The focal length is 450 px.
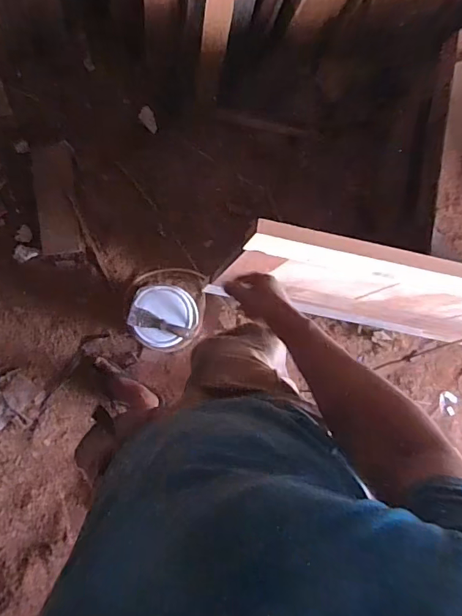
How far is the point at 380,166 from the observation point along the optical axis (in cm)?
145.6

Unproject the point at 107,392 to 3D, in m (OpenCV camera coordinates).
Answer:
(-0.423, 0.282, 1.460)

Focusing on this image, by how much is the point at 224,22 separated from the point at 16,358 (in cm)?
117.9

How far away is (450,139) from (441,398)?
36.16 inches

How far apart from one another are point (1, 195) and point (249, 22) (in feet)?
3.008

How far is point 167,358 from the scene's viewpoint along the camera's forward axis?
1506 mm

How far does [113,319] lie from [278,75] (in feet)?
3.051

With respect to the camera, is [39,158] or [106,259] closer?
[39,158]

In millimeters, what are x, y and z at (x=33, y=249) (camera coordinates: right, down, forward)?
(-656, -195, 1390)

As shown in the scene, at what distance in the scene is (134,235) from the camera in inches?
58.20

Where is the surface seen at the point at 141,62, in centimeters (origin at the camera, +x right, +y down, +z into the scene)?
(-29.8, -79.7, 140.2)

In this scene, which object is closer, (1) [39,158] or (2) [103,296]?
(1) [39,158]

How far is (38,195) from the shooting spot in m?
1.338

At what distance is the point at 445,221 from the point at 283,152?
0.590 meters

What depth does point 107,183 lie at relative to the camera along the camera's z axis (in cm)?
142.7

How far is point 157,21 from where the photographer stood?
50.24 inches

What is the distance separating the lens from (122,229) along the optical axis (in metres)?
1.464

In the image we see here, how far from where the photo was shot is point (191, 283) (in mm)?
1505

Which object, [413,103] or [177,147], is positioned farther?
[177,147]

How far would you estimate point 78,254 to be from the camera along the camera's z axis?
141.8 cm

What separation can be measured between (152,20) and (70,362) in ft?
3.598
